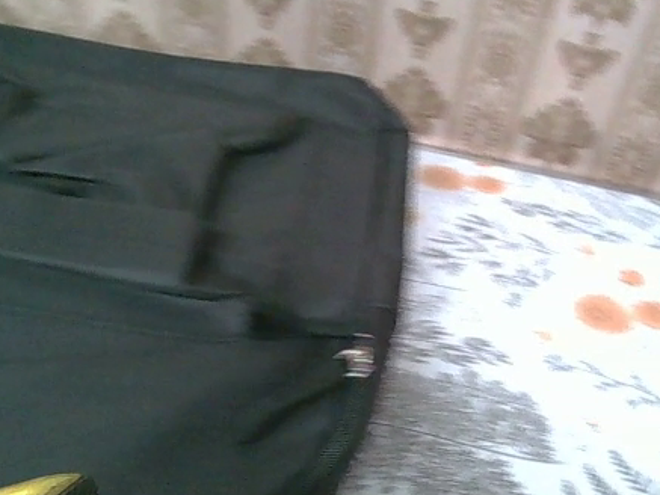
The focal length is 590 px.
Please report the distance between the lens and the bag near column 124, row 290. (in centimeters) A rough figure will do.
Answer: Approx. 25 cm.
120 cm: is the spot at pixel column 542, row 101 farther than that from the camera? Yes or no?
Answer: No.
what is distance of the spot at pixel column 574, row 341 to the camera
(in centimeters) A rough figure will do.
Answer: Approx. 36 cm.
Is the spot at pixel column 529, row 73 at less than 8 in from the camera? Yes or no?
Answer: No.
